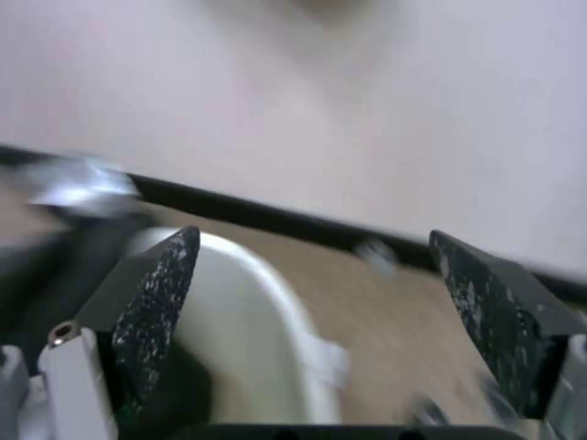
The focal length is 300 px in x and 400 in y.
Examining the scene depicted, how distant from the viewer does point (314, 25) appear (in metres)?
0.372

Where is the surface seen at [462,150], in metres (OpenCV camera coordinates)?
(0.232, -0.074, 0.408)

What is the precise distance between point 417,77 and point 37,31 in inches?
24.04

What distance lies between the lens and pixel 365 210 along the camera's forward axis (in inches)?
20.65

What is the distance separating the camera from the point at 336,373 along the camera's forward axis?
0.469m

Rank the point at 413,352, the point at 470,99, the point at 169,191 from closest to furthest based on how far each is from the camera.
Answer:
the point at 470,99, the point at 413,352, the point at 169,191

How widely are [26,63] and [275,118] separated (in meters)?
0.484

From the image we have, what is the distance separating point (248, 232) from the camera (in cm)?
62.2

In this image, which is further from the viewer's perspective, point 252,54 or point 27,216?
point 27,216

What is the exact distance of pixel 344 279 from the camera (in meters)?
0.558

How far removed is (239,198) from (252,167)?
0.078 meters

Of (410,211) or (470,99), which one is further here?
(410,211)

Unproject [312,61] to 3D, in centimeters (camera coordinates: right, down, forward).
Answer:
(2.3, -16.2, 40.0)

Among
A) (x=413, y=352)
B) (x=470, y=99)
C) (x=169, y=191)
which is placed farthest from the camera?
(x=169, y=191)

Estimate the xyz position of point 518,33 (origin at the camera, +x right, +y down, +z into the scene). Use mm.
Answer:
(240, -151, 315)

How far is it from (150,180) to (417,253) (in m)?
0.566

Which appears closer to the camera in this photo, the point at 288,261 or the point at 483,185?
the point at 483,185

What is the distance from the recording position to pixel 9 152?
0.741 m

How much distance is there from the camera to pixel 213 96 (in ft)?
1.563

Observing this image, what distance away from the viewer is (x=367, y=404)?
443mm

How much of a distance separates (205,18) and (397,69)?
0.866 ft

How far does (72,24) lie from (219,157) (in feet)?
0.899

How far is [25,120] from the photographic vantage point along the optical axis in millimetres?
645
